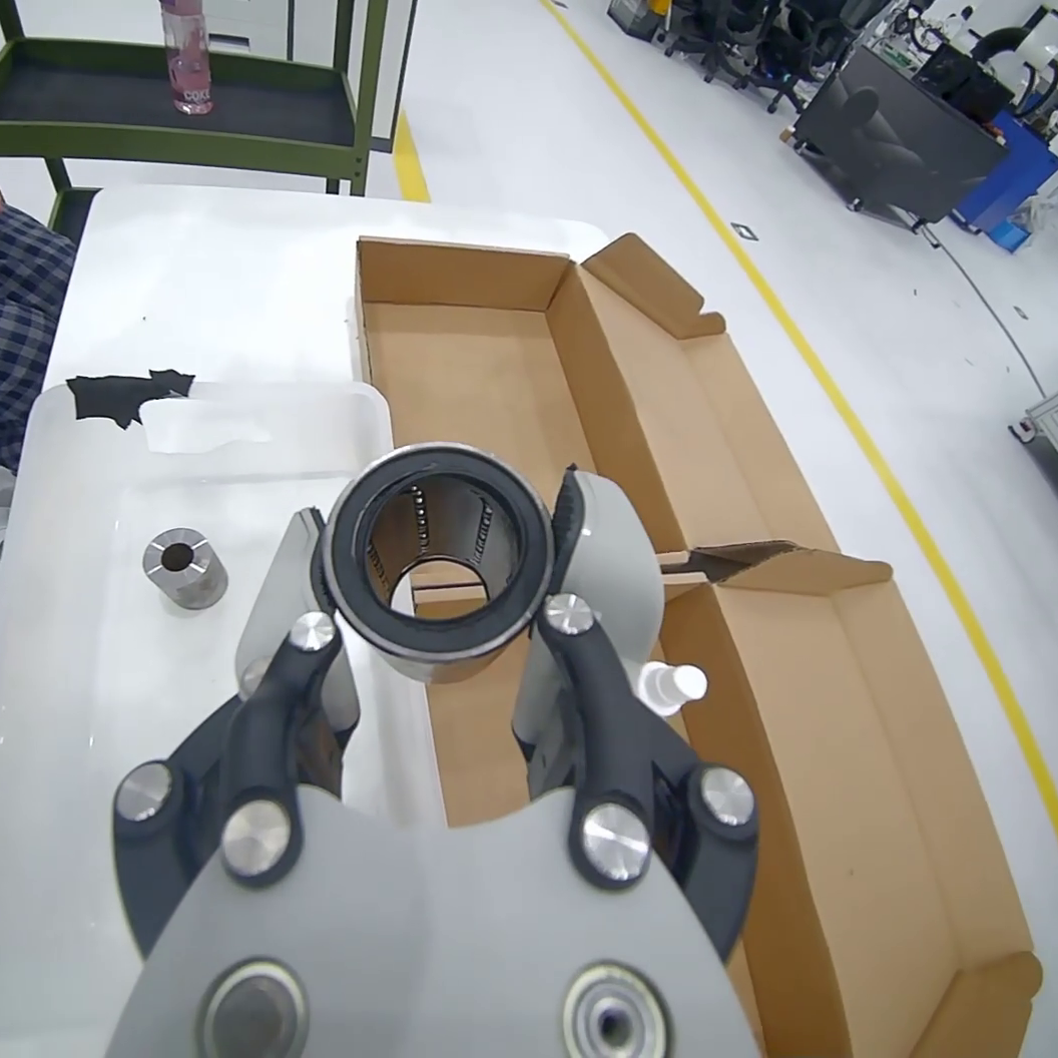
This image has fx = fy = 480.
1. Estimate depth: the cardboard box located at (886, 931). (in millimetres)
277 mm or so.
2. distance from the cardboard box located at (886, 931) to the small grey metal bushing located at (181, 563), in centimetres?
About 51.5 cm, straight-line.
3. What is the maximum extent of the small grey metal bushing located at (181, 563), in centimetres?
Approximately 5.7 cm.
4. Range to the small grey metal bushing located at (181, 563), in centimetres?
Roughly 29.5 cm.
